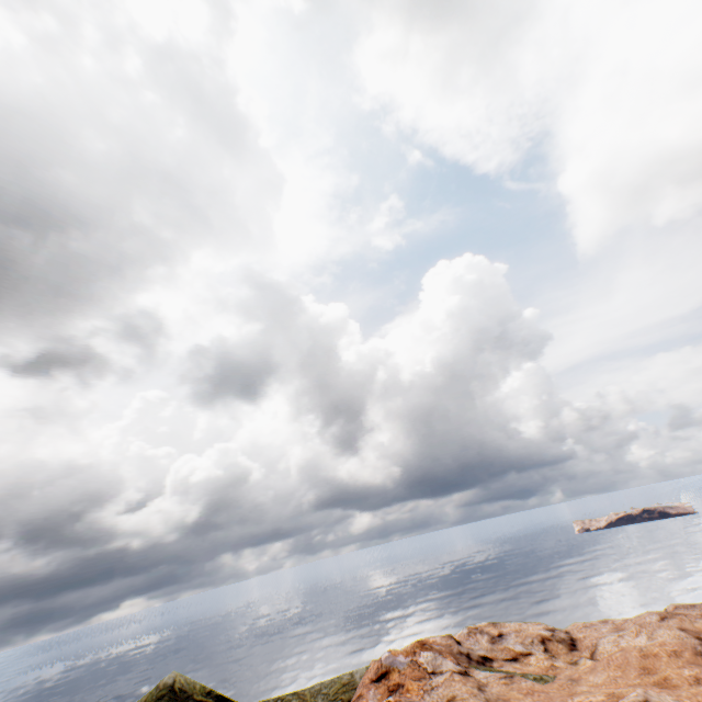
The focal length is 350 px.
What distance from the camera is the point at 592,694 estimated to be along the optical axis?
18312mm

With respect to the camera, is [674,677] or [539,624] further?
[539,624]

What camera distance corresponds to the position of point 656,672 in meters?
24.3

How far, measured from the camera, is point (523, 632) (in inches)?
1398

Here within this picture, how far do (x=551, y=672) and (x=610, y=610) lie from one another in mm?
60065

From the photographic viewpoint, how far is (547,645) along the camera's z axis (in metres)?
33.2

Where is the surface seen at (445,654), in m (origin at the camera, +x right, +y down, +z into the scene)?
(7.27, 23.24, 26.89)

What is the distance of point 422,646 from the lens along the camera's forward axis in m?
26.9

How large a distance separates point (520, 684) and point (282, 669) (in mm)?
78730

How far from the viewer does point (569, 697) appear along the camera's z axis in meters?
18.8

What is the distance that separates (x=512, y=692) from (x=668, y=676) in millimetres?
12706

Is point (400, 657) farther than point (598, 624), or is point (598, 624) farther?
point (598, 624)

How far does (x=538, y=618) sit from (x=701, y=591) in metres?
30.9

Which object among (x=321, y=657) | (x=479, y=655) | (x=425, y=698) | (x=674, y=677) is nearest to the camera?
(x=425, y=698)

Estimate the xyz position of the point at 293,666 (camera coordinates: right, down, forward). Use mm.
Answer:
(-12705, 69573, 77438)

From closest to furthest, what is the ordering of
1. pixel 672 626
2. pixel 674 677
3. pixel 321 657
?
1. pixel 674 677
2. pixel 672 626
3. pixel 321 657

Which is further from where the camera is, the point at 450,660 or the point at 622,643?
the point at 622,643

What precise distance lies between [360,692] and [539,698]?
10.4 meters

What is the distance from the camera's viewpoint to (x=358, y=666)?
229ft

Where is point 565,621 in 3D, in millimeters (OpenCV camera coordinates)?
(42155, 53152, 69000)

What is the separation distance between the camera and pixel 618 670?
25812 mm

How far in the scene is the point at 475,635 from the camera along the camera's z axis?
3338cm

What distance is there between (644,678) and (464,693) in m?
15.7
